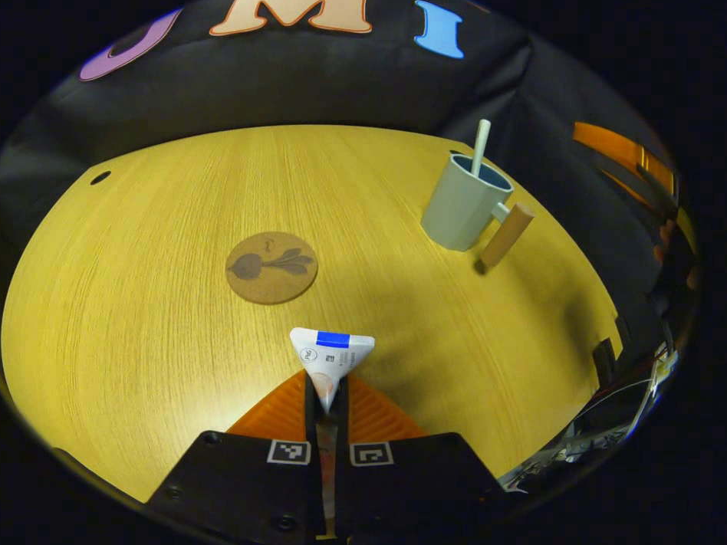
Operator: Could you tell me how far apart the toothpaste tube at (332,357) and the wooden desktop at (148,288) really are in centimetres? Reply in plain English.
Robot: Roughly 19.3 cm.
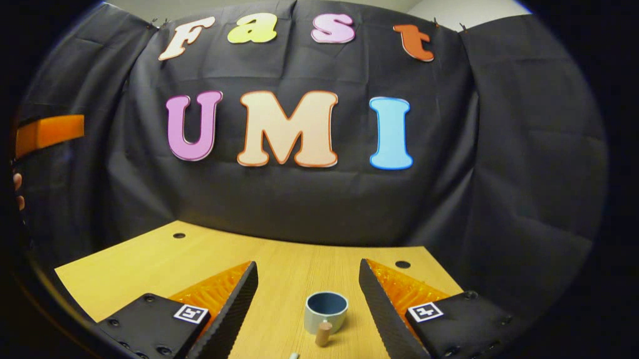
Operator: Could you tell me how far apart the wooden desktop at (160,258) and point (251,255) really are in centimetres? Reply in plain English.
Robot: Roughly 34.1 cm.
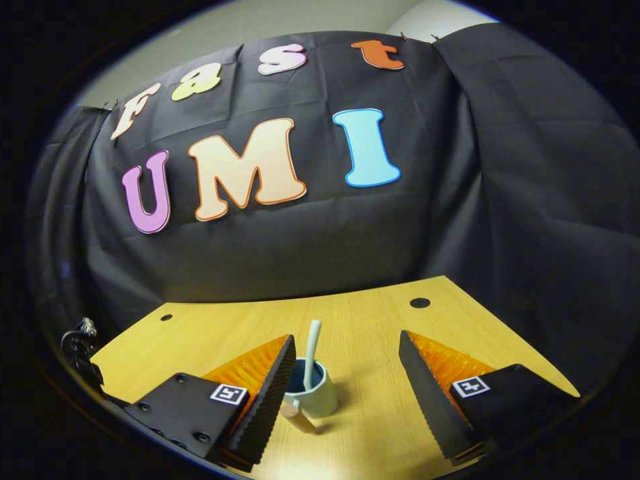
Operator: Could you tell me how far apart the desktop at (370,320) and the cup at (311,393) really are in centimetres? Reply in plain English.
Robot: Roughly 31.1 cm.
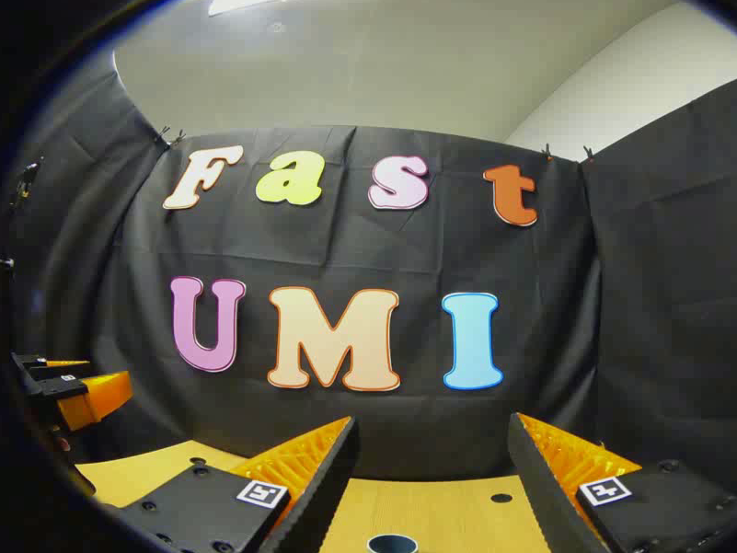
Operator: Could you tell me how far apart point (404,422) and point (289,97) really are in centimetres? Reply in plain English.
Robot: Roughly 265.6 cm.
